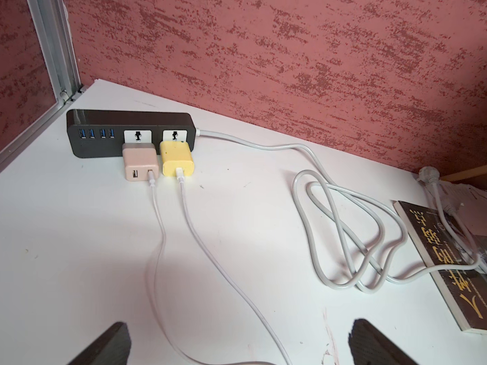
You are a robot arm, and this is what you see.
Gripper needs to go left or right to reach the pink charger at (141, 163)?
left

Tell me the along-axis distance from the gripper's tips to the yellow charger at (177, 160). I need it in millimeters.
around 238 mm

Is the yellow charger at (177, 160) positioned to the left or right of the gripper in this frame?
left

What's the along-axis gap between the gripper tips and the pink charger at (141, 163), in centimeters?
around 21.6 cm

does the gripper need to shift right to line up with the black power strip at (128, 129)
no

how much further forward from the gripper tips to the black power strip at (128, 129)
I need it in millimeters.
around 241 mm

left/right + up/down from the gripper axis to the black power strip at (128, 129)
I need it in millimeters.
145 mm to the left, 32 mm up

